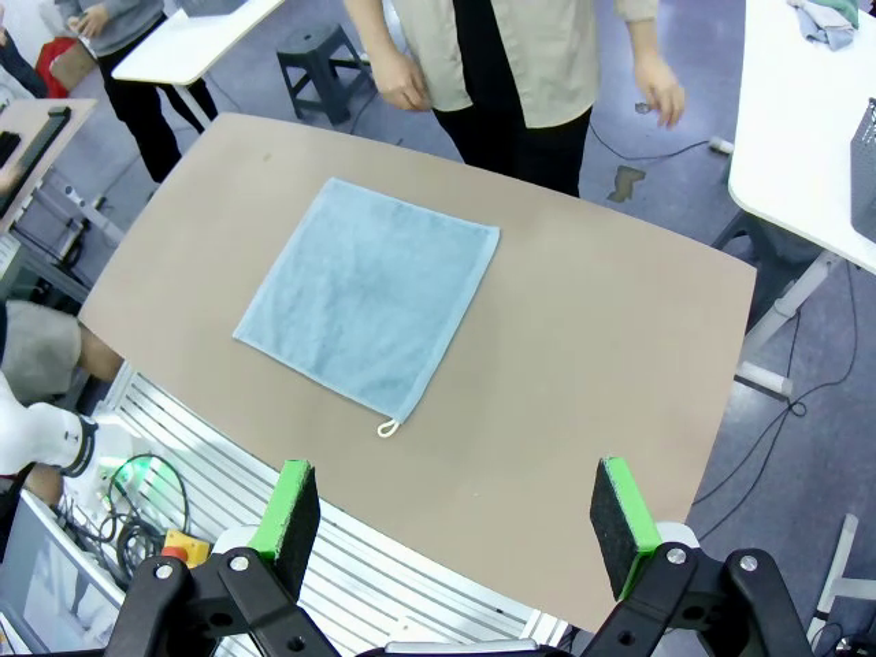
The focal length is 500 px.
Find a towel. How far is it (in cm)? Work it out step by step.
Pixel: (363, 300)
Edges: (317, 382), (417, 207)
Apparent span = √((417 - 317)² + (382 - 207)²) = 202 px
Real span ≈ 33.5 cm
Depth = focal length · real span / apparent span = 500 · 33.5 / 202 = 82.9 cm
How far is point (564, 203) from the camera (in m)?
0.783
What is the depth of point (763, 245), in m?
1.219
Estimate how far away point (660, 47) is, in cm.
211.5
